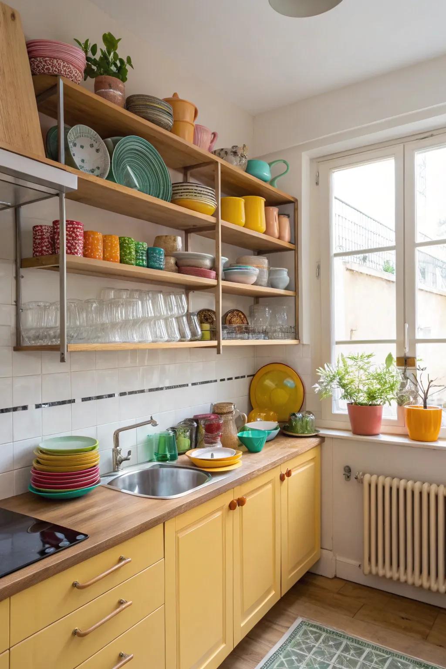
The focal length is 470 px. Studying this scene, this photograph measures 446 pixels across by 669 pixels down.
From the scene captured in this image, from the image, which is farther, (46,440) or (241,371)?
(241,371)

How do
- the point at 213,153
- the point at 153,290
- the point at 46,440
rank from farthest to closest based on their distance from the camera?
the point at 213,153
the point at 153,290
the point at 46,440

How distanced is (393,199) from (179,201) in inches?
53.3

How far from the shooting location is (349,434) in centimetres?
277

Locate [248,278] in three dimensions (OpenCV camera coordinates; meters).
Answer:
(0.14, -0.30, 2.56)

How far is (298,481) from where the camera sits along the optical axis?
2.54 meters

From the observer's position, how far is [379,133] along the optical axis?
2.72 metres

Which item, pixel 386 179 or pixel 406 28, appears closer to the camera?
pixel 406 28

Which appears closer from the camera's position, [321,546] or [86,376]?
[86,376]

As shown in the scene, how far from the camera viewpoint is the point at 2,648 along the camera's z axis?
1098 mm

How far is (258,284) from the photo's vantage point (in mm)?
2727

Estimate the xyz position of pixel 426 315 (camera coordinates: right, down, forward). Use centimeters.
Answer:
(115, -10, 268)

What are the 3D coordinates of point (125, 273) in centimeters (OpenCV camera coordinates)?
(-39, -24, 190)

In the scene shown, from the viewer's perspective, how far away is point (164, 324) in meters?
2.09

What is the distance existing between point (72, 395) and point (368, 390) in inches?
63.1

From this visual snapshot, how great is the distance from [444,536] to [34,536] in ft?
6.81

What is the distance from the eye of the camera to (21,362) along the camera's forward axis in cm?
174

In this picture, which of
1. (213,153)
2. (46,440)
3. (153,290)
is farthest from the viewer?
(213,153)

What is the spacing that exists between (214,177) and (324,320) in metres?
1.15

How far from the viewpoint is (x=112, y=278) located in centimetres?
212

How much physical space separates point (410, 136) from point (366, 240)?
0.63 meters

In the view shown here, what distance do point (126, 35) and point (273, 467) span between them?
2170 mm

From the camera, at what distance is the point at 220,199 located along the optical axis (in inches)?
95.2
